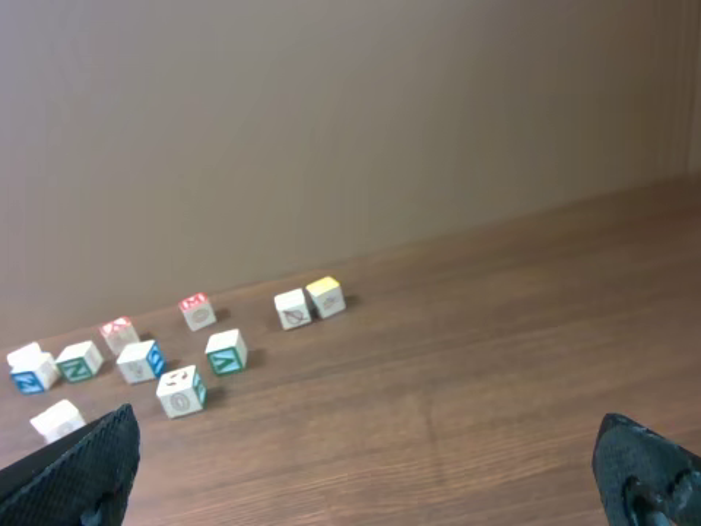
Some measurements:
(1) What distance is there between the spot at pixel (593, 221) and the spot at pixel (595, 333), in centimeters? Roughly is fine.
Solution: 23 cm.
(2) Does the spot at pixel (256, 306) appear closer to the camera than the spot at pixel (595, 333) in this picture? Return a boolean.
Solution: False
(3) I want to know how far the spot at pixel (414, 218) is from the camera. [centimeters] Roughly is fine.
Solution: 63 cm.
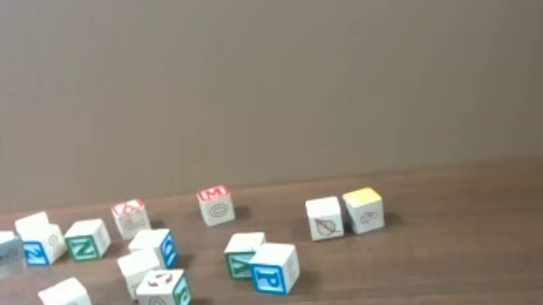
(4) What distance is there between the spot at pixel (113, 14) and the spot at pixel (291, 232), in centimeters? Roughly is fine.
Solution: 30 cm.
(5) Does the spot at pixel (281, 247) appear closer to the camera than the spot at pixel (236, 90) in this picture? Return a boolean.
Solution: True
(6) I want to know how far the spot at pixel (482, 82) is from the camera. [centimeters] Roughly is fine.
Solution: 57 cm.
